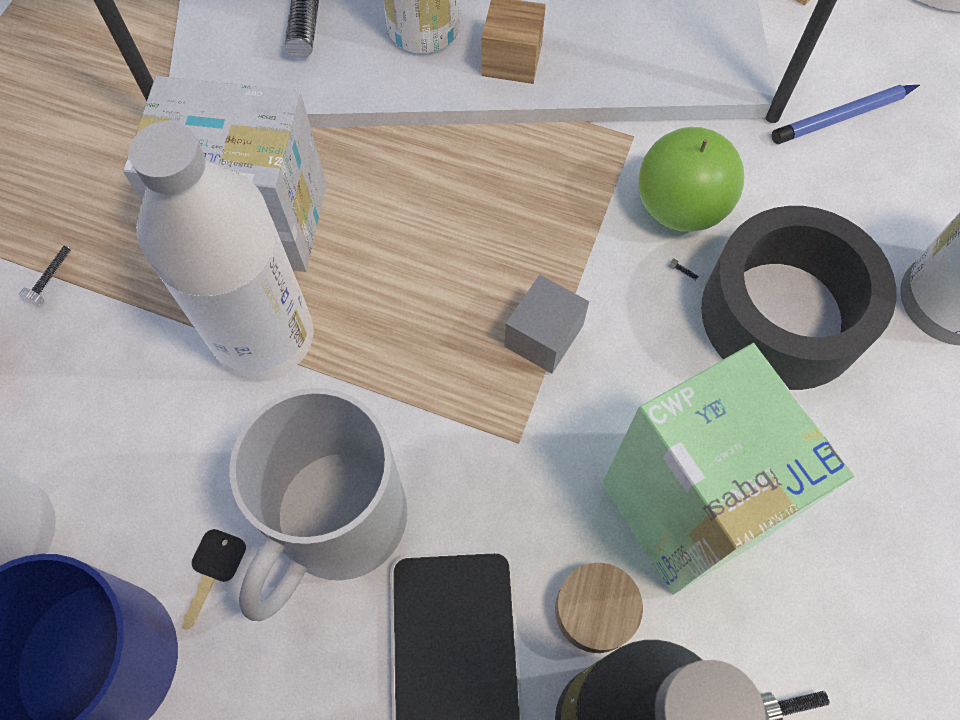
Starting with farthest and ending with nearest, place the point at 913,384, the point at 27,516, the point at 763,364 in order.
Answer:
the point at 913,384 → the point at 27,516 → the point at 763,364

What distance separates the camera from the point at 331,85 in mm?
625

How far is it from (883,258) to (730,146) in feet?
0.380

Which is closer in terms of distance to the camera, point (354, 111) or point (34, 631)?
point (34, 631)

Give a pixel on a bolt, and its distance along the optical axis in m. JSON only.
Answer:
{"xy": [44, 279], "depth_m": 0.570}

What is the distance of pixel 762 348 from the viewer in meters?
0.517

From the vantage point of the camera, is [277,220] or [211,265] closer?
[211,265]

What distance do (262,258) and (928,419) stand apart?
41.0 cm

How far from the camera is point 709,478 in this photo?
389 millimetres

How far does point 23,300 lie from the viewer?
0.576 meters

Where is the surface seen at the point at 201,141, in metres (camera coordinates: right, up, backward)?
(-0.160, 0.125, -0.504)

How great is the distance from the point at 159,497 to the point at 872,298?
442 mm

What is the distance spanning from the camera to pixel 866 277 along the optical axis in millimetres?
533

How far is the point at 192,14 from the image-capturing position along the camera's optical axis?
651mm

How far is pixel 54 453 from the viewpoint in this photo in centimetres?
53.5

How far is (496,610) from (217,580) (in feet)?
0.530

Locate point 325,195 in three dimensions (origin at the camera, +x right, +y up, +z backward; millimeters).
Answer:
(-107, 114, -606)

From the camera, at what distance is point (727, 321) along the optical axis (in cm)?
53.0

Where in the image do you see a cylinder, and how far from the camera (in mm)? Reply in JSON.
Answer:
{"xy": [598, 608], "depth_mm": 479}
